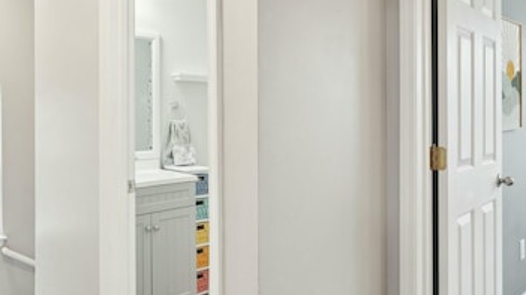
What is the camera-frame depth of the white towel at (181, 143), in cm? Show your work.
Edges: (179, 119), (179, 166)
Real size parallel to the image plane ≈ 36.7 cm
Apparent size = 166 − 119 = 47 px
Focal length ≈ 440 px
Distance from the camera = focal length × real size / apparent size = 440 × 36.7 / 47 = 343.6 cm
